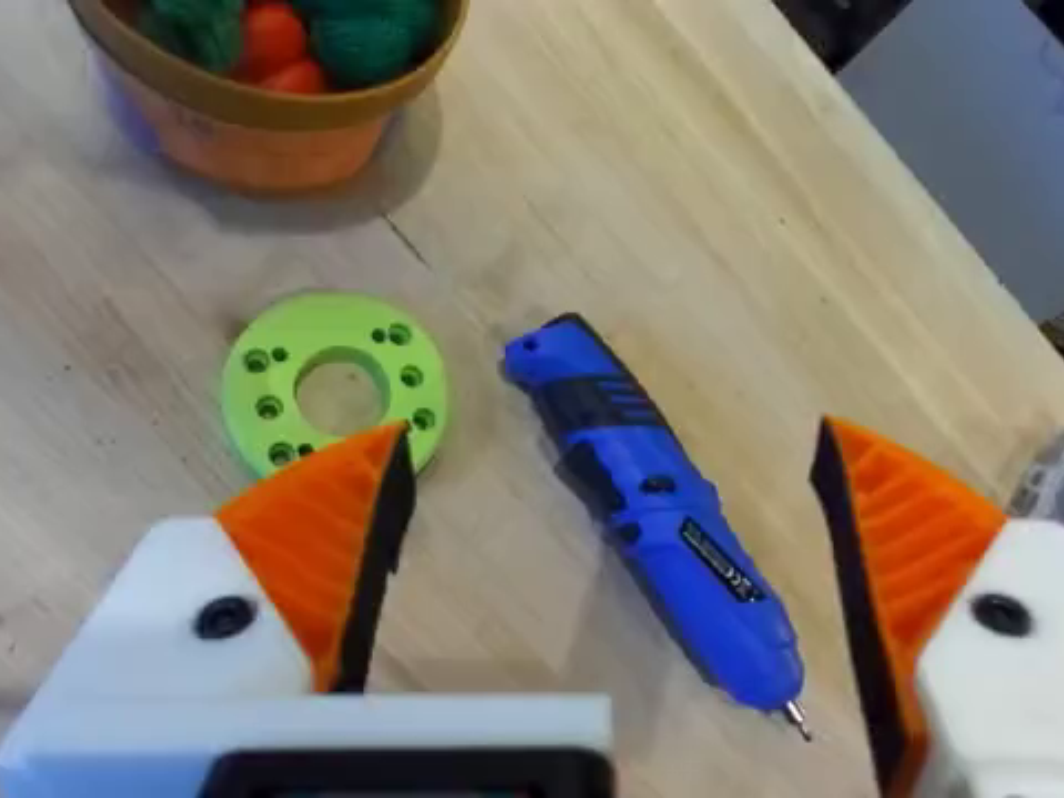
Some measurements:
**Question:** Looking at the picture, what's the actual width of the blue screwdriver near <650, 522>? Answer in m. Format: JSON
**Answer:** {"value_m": 0.052}

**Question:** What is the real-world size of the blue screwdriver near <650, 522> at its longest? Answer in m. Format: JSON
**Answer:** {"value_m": 0.203}

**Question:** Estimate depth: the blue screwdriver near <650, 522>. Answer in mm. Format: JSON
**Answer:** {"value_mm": 354}

